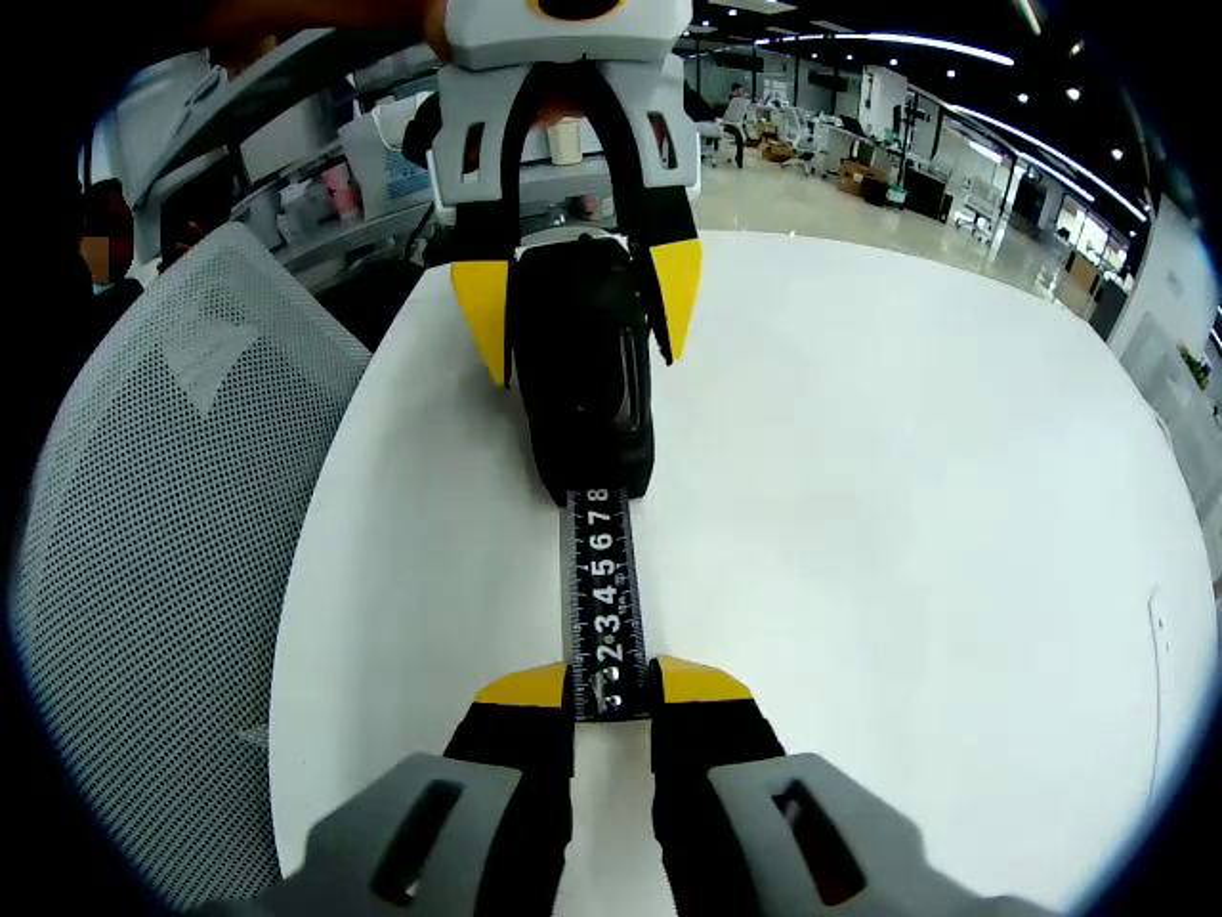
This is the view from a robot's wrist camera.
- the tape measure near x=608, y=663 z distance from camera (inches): 4.6
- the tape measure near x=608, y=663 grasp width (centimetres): 2.4
